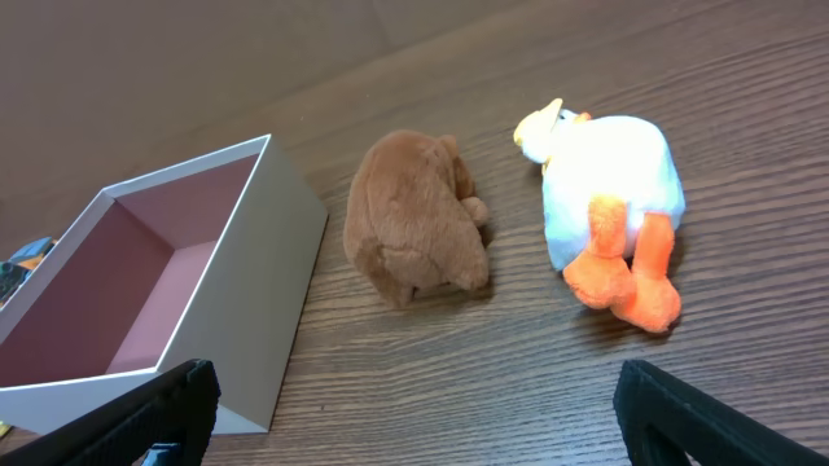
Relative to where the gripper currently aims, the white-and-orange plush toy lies ten centimetres to the right and zero centimetres up.
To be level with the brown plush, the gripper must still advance fourteen centimetres.
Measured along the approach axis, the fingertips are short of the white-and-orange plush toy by twelve centimetres.
